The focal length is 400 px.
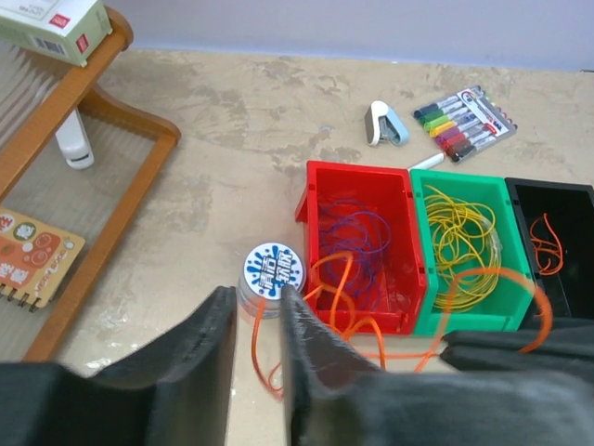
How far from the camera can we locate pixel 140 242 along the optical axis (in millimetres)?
447

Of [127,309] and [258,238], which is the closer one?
[127,309]

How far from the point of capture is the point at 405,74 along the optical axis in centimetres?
64.8

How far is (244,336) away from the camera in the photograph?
42.6 centimetres

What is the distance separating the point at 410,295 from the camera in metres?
0.420

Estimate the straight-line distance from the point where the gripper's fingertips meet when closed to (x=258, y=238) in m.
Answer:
0.332

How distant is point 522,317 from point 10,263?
1.774 feet

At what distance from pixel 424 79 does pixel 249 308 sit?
47.2 cm

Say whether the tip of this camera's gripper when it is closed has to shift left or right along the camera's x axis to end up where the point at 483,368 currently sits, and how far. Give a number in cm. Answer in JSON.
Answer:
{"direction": "right", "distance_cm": 9.5}

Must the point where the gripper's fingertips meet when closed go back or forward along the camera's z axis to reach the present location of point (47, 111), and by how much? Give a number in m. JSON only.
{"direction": "forward", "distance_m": 0.170}

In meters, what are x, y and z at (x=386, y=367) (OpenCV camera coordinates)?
(0.017, 0.027, 0.076)

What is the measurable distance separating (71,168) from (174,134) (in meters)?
0.130

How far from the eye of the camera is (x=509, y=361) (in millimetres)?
169

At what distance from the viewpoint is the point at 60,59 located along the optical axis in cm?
33.5

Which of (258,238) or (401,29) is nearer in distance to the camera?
(258,238)

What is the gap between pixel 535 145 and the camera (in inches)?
24.98

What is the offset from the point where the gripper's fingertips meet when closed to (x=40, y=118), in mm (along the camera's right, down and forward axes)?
(-194, -111, 166)

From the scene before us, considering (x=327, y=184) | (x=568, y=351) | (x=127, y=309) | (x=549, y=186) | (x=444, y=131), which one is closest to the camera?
(x=568, y=351)

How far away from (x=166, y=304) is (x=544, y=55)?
73.5 centimetres

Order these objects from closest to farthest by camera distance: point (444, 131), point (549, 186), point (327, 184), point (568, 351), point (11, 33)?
point (568, 351) → point (11, 33) → point (327, 184) → point (549, 186) → point (444, 131)

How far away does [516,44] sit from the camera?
672 millimetres

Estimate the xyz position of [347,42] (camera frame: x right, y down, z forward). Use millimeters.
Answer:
(78, -280, 624)

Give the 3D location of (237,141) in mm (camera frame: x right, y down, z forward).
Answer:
(-81, -108, 531)

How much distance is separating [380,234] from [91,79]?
0.353m

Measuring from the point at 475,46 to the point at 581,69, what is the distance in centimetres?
23.9

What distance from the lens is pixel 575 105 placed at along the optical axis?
27.32 inches

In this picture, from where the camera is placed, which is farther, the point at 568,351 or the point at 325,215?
the point at 325,215
